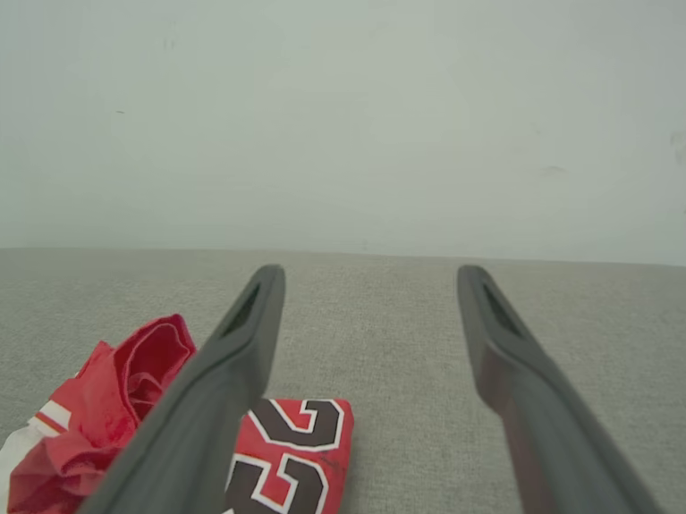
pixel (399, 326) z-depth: 369 millimeters
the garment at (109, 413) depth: 209 millimeters
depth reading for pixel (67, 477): 198 millimeters
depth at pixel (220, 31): 620 millimeters
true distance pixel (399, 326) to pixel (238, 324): 289 millimeters
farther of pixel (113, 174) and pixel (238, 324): pixel (113, 174)
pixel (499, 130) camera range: 597 millimeters
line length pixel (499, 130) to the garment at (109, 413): 565 millimeters
